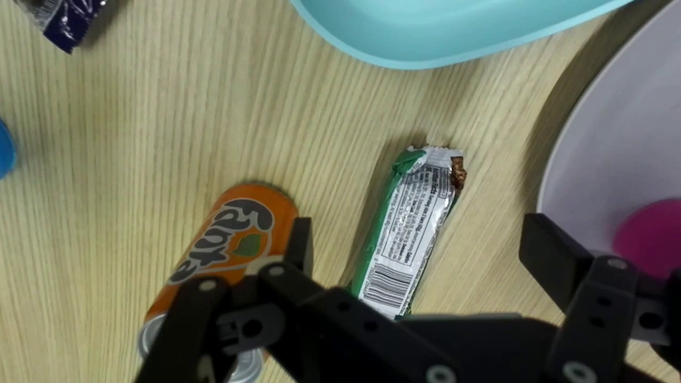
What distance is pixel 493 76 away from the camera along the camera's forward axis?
20.4 centimetres

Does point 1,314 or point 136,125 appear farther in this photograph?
point 1,314

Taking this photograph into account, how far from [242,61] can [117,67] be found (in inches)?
2.80

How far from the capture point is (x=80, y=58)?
0.216 metres

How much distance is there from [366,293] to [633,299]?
0.544 ft

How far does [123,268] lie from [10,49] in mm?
155

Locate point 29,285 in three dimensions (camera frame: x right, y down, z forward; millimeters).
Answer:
(-245, 73, 305)

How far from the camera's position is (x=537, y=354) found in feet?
0.283

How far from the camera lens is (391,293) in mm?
243

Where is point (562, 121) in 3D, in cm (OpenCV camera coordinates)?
(11.9, -3.9, 21.3)

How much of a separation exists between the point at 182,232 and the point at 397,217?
0.150 meters

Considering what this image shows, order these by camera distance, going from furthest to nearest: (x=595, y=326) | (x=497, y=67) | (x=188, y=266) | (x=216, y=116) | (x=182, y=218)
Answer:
(x=182, y=218) → (x=216, y=116) → (x=497, y=67) → (x=188, y=266) → (x=595, y=326)

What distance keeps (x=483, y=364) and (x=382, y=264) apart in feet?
0.496

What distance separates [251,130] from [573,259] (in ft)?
0.568

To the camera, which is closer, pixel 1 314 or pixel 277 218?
pixel 277 218

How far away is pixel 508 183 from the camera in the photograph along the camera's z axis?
232 mm

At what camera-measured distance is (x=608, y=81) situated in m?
0.197

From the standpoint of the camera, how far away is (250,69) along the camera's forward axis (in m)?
0.211

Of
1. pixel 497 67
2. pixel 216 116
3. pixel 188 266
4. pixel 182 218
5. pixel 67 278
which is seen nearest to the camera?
pixel 188 266

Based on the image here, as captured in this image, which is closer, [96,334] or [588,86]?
[588,86]

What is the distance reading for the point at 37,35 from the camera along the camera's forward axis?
0.212 meters

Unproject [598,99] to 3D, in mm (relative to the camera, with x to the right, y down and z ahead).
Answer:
(132, -48, 202)

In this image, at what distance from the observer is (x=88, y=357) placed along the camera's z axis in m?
0.342
